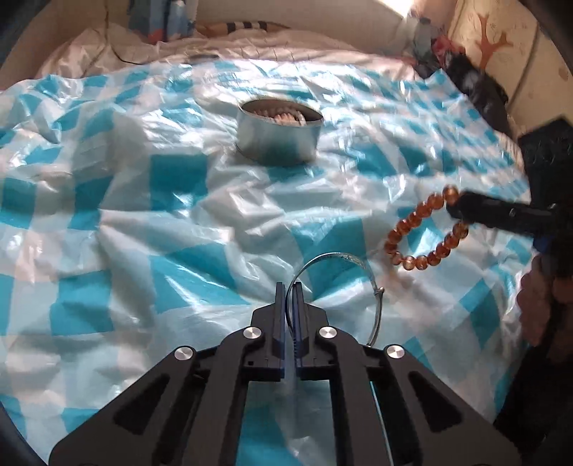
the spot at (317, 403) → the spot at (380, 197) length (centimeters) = 19.1
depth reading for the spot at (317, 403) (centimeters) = 8.8
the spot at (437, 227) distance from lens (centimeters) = 20.5
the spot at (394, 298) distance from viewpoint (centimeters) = 14.7
